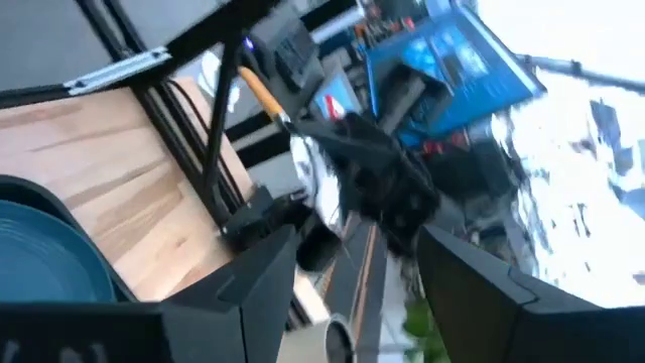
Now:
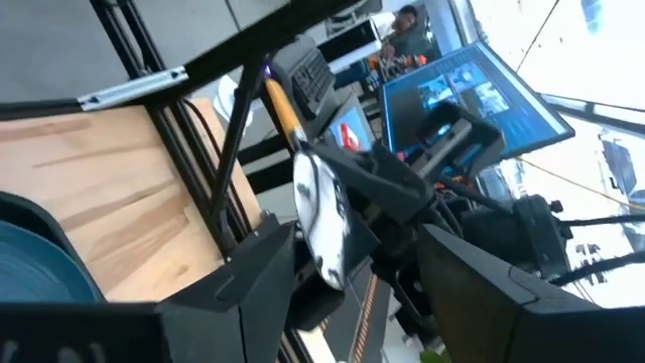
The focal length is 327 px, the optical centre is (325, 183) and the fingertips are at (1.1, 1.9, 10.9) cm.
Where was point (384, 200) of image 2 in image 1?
[360, 157]
